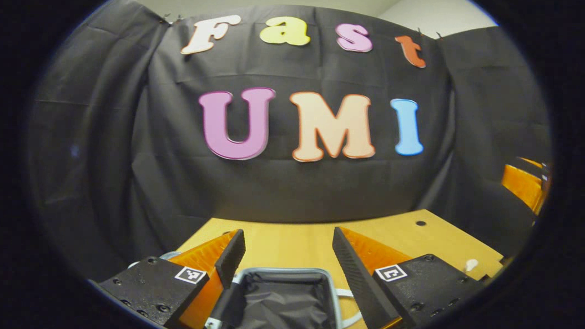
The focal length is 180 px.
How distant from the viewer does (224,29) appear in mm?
560

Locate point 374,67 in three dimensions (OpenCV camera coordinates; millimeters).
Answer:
(371, -479, 619)

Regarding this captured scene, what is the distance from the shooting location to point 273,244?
55.2 cm

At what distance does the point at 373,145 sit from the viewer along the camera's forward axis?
67.4cm

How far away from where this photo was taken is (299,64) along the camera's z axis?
0.601 metres

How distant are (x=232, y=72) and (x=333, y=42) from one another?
46.7 cm

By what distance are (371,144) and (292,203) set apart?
0.425 m

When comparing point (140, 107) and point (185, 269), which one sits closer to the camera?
point (185, 269)

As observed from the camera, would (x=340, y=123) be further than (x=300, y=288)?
Yes

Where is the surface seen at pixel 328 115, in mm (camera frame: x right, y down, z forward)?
(138, -206, 633)

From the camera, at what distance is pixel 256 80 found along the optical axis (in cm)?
60.2

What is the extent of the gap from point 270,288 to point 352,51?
0.994 meters

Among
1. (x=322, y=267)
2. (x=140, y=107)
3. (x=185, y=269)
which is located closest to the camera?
(x=185, y=269)

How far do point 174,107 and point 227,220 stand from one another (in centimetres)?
60.5

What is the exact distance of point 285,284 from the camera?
0.323 m

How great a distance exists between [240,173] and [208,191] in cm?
17.7

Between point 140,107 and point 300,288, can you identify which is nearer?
point 300,288

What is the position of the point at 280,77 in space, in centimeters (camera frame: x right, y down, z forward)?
(-4.6, -37.6, 60.6)

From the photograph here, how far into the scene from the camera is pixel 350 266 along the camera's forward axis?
0.089 metres

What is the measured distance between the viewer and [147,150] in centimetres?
62.7

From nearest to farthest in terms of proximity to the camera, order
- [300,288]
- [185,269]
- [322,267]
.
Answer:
[185,269], [300,288], [322,267]

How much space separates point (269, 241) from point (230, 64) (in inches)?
31.23

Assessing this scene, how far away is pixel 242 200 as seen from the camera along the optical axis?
2.279ft
